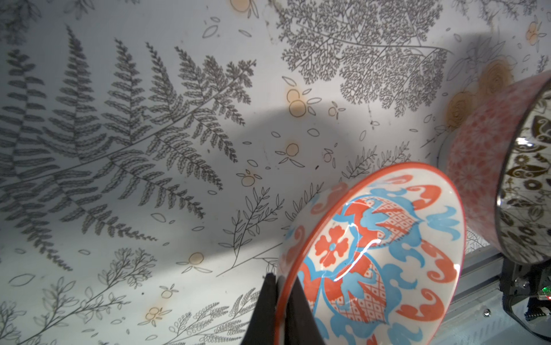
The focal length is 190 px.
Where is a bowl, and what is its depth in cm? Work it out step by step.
Pixel: (500, 151)
Opposite edges: (498, 93), (498, 248)
Size in the image = 248 - 93 = 155 px
Physical size ≈ 8.9 cm
Depth = focal length * physical size / size in the image = 190 * 8.9 / 155 = 10.9 cm
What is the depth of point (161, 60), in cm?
9.7
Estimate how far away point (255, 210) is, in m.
0.128
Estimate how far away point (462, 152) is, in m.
0.125
